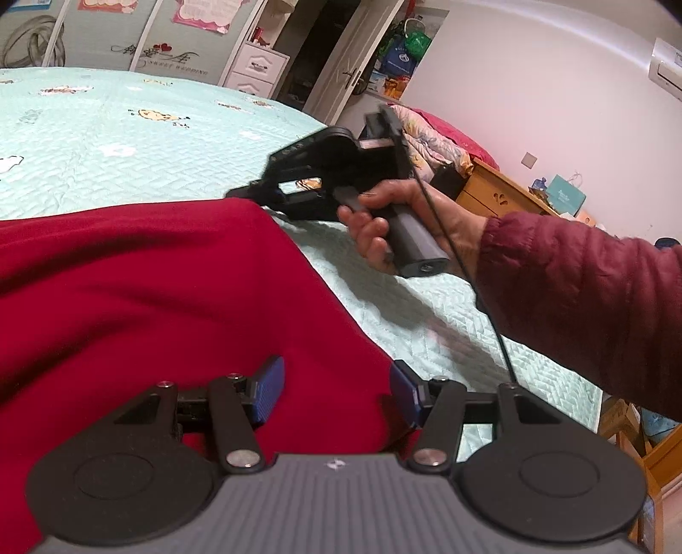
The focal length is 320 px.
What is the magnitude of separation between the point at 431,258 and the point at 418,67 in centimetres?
282.8

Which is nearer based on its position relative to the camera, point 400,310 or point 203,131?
point 400,310

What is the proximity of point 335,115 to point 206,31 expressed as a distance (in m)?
1.362

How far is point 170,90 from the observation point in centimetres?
76.1

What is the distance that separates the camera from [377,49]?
2.357 meters

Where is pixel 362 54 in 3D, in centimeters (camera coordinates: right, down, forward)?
(23.1, -207.0, 223.0)

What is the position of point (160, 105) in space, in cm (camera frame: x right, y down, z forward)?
(-40.7, -42.7, 56.3)

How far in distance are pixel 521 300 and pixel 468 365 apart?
80 mm

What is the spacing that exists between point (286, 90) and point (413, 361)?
5318mm

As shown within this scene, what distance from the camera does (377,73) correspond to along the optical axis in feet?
8.277

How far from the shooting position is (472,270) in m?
0.258

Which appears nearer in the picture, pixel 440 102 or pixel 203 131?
pixel 203 131

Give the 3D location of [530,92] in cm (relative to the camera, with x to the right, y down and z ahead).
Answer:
(132.9, -135.1, 155.0)

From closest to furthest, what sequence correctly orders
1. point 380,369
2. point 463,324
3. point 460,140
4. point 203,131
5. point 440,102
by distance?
point 380,369
point 463,324
point 203,131
point 460,140
point 440,102

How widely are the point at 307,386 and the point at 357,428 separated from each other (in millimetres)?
35

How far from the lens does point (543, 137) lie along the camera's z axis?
1554 millimetres

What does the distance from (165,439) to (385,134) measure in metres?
0.304

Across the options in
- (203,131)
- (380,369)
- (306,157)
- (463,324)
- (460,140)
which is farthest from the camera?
(460,140)

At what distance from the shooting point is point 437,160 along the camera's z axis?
1.477 meters

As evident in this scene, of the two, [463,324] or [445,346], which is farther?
[463,324]

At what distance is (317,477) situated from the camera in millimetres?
58

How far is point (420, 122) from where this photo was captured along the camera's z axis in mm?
1572

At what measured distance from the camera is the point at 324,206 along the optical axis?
315 millimetres
